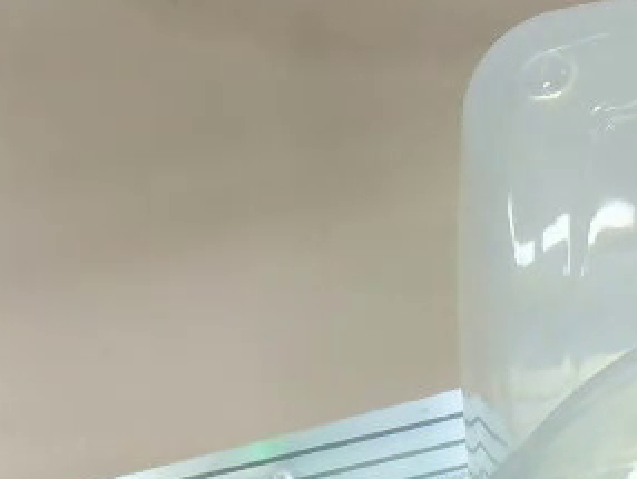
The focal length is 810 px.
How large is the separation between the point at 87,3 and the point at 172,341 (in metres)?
0.168

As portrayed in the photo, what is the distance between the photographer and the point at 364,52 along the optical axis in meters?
0.316

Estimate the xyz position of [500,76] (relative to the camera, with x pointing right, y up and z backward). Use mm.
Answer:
(70, 65, -309)

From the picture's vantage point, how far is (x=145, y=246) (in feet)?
1.190

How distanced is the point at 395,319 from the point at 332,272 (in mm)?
40

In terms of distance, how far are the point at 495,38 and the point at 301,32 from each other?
0.076 m

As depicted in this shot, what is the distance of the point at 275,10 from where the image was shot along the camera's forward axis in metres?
0.308

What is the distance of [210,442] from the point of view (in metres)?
0.427

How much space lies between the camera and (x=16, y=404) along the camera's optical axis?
1.358ft

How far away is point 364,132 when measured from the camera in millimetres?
334

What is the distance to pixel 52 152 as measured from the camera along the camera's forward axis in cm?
33.9

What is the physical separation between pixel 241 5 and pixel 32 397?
23.5cm

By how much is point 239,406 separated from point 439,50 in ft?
0.686

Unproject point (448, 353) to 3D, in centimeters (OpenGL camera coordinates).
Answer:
(6.4, -5.6, -39.4)

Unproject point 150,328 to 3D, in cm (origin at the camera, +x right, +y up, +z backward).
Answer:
(-8.2, -4.2, -38.7)

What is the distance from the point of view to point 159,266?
0.369m

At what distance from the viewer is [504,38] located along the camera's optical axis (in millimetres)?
309

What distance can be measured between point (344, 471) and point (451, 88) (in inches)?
16.18
